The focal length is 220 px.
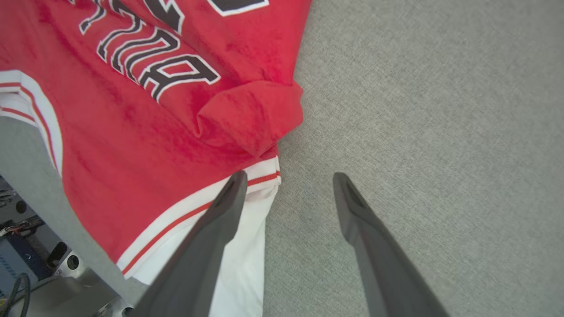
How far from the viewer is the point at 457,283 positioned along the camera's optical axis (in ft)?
0.54

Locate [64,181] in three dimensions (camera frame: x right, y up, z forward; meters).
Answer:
(-0.167, -0.018, 0.161)

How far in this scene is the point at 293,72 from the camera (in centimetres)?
15.0

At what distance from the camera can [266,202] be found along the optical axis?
153mm

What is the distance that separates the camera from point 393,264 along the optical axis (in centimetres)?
6.3

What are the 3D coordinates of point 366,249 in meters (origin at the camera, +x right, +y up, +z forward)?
(0.028, -0.030, 0.071)

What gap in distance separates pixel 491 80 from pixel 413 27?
0.255 ft

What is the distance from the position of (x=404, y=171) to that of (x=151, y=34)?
22.0 centimetres

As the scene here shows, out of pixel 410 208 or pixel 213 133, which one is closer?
pixel 213 133

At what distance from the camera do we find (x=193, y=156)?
158mm

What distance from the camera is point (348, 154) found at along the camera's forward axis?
0.16m

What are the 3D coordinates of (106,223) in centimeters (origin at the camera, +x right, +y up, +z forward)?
(-13.4, -5.1, 16.3)

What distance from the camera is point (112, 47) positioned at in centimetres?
16.2

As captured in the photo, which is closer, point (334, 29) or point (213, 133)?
point (213, 133)

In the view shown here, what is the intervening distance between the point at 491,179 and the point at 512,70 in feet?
0.31

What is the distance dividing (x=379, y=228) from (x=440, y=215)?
4.98 inches

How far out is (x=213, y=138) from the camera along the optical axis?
0.470 ft

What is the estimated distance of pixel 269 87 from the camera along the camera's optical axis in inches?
4.94

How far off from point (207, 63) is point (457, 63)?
194mm

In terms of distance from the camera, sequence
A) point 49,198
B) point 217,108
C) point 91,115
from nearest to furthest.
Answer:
point 217,108 → point 91,115 → point 49,198

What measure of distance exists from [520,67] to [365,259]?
0.749 feet

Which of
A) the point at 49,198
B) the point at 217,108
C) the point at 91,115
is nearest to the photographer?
the point at 217,108
